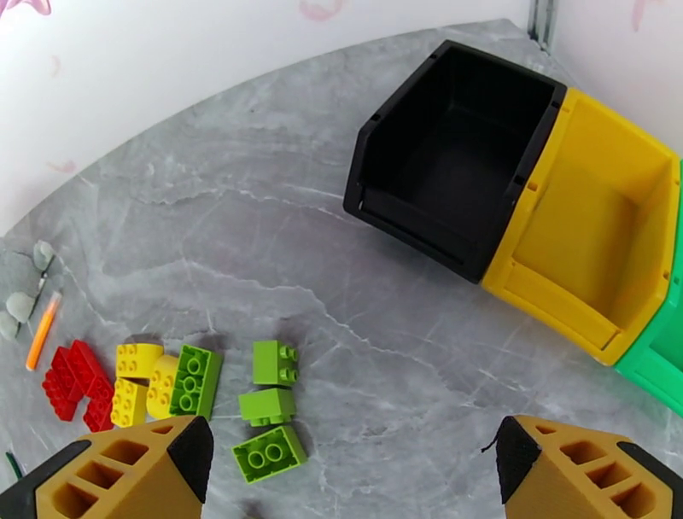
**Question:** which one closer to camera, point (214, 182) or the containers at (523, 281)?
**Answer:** containers at (523, 281)

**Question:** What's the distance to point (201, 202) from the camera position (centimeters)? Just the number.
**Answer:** 35.6

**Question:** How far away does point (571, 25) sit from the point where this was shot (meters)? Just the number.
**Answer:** 0.321

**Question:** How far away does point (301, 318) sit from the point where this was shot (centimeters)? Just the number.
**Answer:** 28.3

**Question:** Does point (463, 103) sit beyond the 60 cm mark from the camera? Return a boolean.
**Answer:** False

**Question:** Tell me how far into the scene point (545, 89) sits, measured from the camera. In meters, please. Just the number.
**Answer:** 0.239

